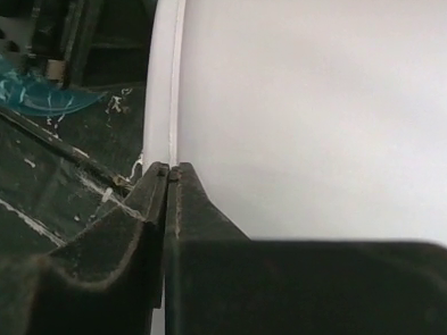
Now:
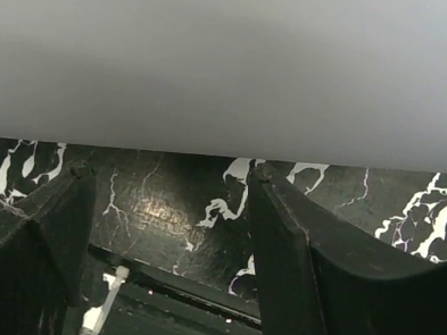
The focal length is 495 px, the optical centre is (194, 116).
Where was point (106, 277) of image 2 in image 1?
hidden
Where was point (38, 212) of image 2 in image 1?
on the gripper
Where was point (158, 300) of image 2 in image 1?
hidden
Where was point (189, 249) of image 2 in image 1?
hidden
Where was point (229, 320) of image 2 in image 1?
out of view
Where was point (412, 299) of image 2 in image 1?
on the gripper
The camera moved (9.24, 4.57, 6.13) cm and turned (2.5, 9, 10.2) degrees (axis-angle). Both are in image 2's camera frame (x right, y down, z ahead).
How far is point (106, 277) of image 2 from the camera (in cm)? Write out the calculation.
Match in image 1: hidden, so can't triangulate
Depth ≈ 32.6 cm
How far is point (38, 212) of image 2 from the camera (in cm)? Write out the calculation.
Match in image 1: it moves with the camera, so can't triangulate
Depth ≈ 10.1 cm
